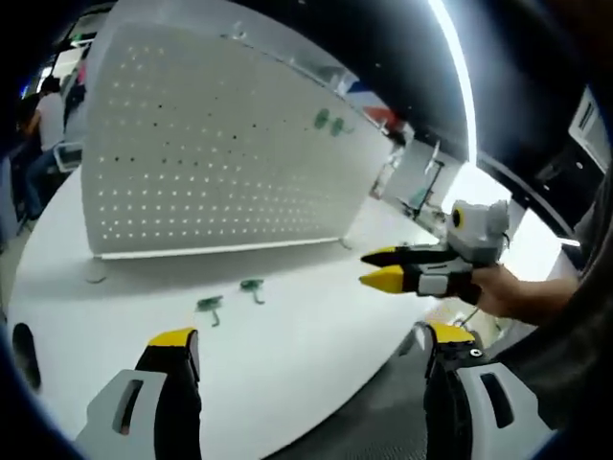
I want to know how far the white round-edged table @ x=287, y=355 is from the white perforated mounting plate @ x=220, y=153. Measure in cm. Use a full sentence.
The 3D distance between the white round-edged table @ x=287, y=355 and the white perforated mounting plate @ x=220, y=153 comes to 32.5 cm.
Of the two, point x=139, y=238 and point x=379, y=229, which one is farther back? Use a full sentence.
Given point x=139, y=238 and point x=379, y=229, the farther one from the lens is point x=379, y=229.
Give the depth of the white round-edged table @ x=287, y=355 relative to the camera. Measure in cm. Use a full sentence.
The white round-edged table @ x=287, y=355 lies at roughly 26.5 cm from the camera.
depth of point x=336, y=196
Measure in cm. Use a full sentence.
The estimated depth of point x=336, y=196 from the camera is 54.2 cm.
